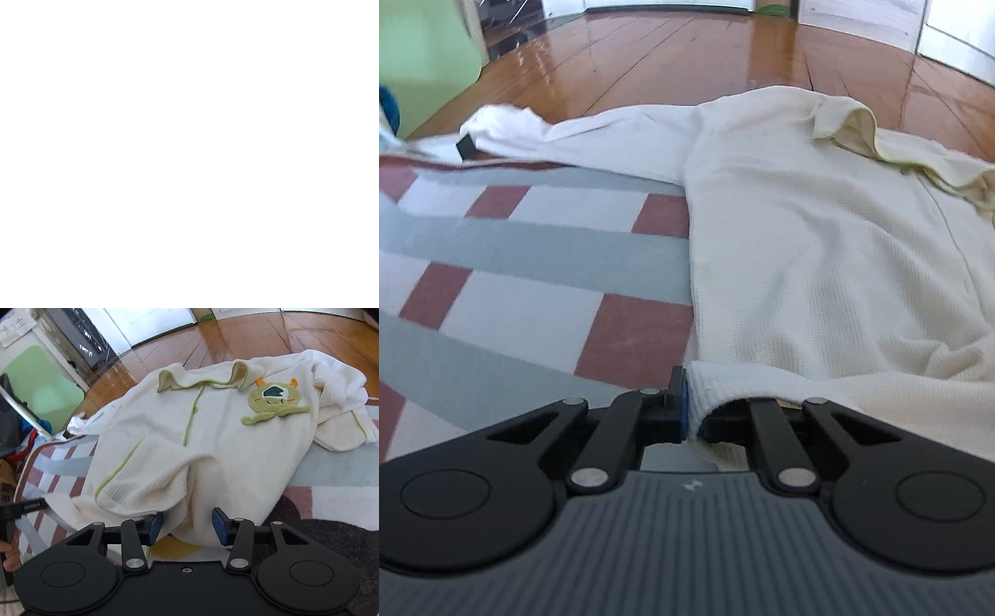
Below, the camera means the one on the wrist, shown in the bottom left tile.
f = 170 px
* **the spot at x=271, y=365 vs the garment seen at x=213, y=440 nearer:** the garment seen at x=213, y=440
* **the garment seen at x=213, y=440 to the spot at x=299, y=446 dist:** 0.123 m
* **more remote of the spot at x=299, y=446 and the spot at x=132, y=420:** the spot at x=132, y=420
